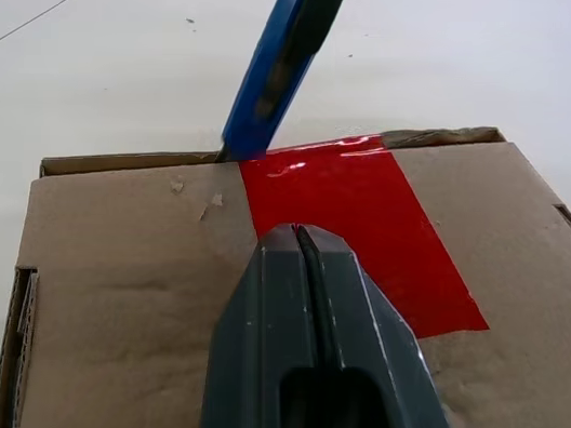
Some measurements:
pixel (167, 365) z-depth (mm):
83
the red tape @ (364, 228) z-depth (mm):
115
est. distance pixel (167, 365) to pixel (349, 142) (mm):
85
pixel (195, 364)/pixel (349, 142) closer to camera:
pixel (195, 364)
